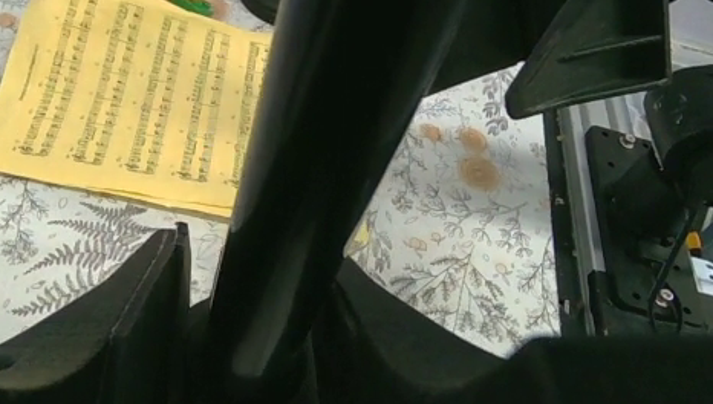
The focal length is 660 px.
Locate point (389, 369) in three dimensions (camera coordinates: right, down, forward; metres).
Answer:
(0.003, 0.018, 0.074)

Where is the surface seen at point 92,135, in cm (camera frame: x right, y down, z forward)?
(-21.2, -5.3, 50.3)

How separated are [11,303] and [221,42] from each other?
1.002 feet

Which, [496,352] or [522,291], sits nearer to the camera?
[496,352]

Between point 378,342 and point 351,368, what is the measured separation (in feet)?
0.04

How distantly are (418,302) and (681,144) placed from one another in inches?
8.58

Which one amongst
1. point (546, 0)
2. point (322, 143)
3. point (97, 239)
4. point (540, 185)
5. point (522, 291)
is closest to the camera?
point (322, 143)

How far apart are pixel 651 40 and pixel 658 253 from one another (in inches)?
11.64

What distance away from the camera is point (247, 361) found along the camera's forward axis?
10.9 cm

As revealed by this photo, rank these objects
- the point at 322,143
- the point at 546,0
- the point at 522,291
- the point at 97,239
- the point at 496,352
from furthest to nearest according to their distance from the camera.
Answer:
the point at 522,291, the point at 496,352, the point at 97,239, the point at 546,0, the point at 322,143

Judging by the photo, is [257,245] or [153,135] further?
[153,135]

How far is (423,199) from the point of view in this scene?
56.3cm

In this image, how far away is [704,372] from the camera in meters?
0.04

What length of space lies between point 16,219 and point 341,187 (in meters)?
0.43

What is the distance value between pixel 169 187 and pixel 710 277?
45.0 cm

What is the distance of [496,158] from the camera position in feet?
2.03

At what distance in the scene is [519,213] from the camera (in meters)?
0.58

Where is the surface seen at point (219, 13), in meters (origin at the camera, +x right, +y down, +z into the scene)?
(-0.138, -0.191, 0.640)

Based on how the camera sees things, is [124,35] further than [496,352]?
Yes

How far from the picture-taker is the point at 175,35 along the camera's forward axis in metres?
0.57

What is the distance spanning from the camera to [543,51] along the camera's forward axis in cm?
32.5

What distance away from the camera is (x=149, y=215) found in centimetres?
47.6

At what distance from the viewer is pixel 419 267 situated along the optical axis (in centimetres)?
51.9
